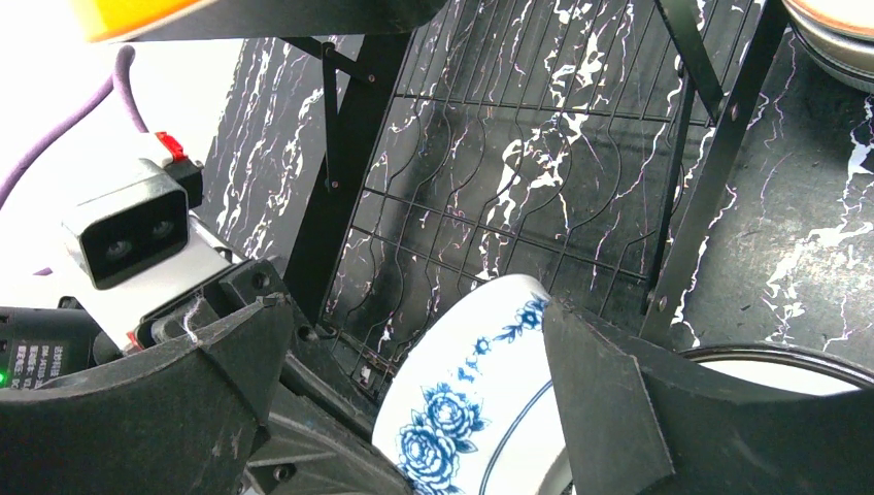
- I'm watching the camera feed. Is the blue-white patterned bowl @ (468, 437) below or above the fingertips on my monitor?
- In the image, the blue-white patterned bowl @ (468, 437) is below the fingertips.
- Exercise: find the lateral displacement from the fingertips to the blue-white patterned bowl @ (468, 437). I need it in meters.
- Close to 0.019m right.
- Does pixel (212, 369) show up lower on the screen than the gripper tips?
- Yes.
